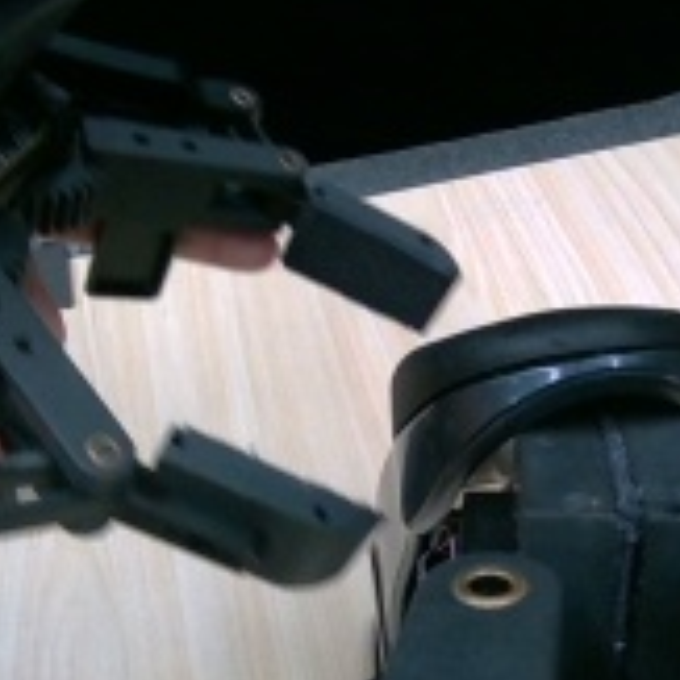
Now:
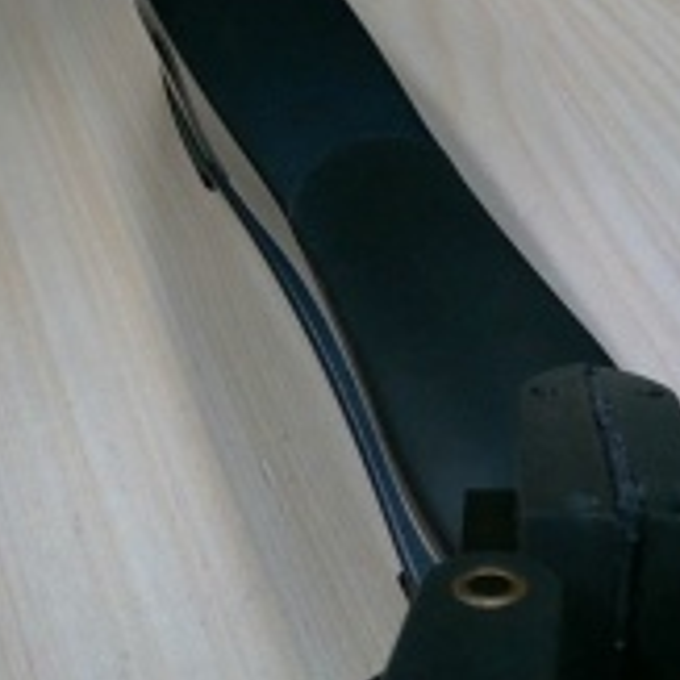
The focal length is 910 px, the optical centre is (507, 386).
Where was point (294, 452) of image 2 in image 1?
out of view
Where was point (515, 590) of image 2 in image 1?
on the gripper
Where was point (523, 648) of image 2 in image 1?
on the gripper
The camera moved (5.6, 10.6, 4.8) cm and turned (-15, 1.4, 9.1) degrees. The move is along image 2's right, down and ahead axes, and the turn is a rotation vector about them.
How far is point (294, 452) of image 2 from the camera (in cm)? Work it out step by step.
Same point in image 1: out of view, so can't triangulate
Depth by eye ≈ 22.9 cm
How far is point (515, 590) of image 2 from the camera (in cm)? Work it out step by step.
Same point in image 1: it moves with the camera, so can't triangulate
Depth by eye ≈ 7.5 cm
